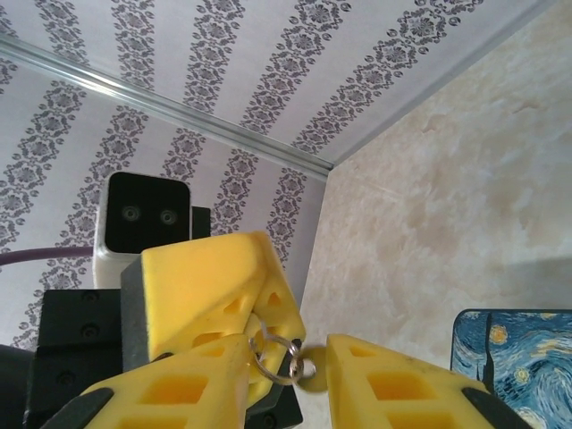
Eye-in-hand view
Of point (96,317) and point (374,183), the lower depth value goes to point (96,317).
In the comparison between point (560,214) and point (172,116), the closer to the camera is point (560,214).
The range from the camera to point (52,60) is seven hundred thirty-three millimetres.
